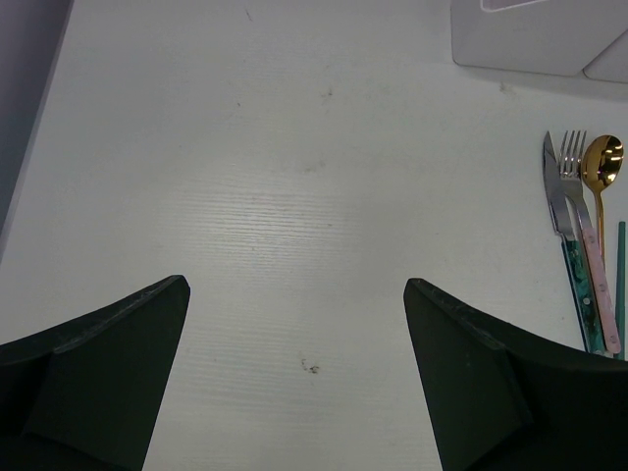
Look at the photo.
Question: How far is the fork from where the picture was taken?
Answer: 15.3 inches

Question: from the fingertips, is the knife under 6 inches away
Reply YES or NO.
Answer: NO

Question: How far is it, along the gripper's heading, from the fingertips to the gold spoon?
Answer: 8.5 inches

Question: Estimate the distance from the fingertips to the pink handle at [594, 255].
Answer: 13.3 inches

Question: How far must the fingertips go to be at the green marbled handle at [579, 279]?
Answer: 12.8 inches

